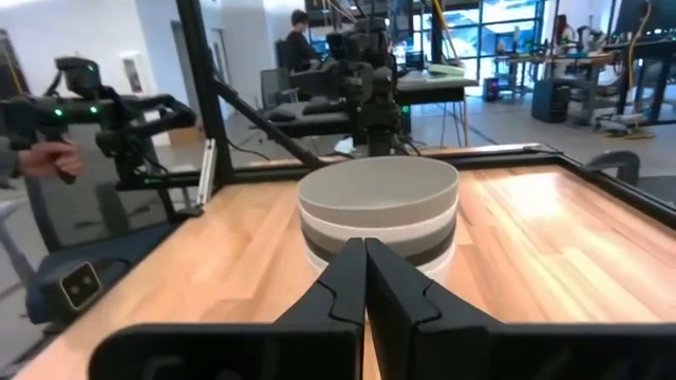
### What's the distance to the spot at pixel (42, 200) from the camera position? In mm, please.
It's roughly 1416 millimeters from the lens.

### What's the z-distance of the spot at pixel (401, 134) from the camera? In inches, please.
That's 29.7 inches.

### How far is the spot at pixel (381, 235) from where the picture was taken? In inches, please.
Around 10.9 inches.

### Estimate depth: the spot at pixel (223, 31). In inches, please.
Approximately 194.8 inches.

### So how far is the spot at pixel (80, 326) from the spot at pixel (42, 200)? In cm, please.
141.4 centimeters or so.

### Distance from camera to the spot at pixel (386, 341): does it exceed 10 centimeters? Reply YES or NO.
NO.

